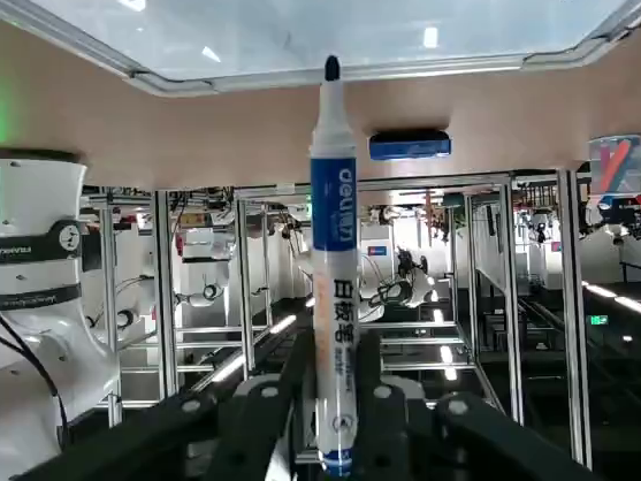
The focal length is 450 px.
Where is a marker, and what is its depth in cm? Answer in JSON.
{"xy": [335, 275], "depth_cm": 13.1}
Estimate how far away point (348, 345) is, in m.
0.137
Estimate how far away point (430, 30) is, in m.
0.241
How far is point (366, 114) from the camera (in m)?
0.462
